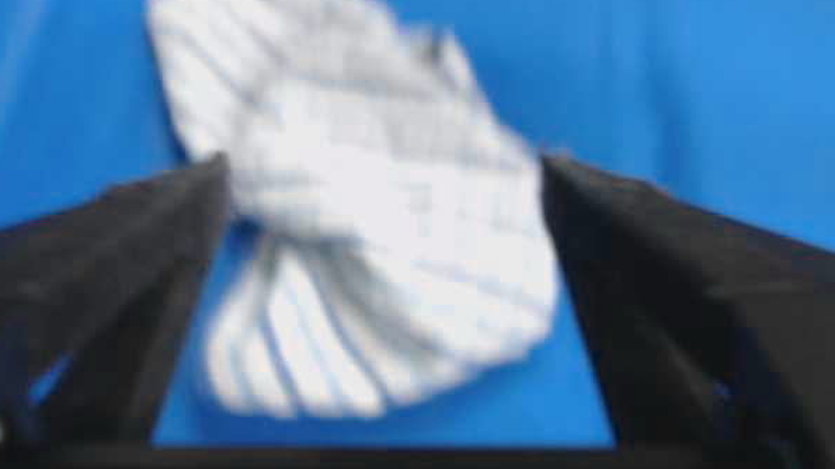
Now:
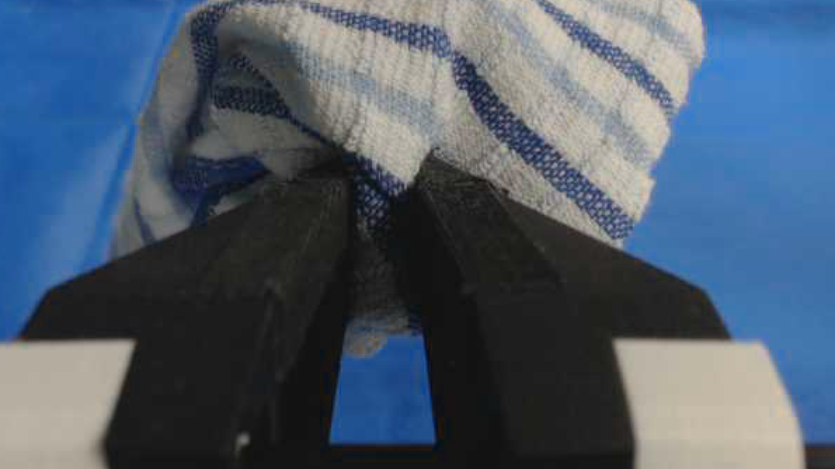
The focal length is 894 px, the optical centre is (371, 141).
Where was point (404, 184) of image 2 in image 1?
moved
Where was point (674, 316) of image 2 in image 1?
on the gripper
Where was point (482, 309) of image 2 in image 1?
on the gripper
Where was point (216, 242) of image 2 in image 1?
on the gripper
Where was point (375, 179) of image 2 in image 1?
moved
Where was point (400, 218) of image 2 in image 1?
moved
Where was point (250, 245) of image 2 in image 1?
on the gripper
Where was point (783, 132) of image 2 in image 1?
out of view
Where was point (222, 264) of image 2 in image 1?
on the gripper
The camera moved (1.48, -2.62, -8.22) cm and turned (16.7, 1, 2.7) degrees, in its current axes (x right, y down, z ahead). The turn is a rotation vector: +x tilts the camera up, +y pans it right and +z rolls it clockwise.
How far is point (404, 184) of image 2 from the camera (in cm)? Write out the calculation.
In image 1: it moved, so can't triangulate
Depth ≈ 13.4 cm
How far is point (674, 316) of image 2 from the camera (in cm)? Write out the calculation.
In image 1: it moves with the camera, so can't triangulate
Depth ≈ 8.1 cm
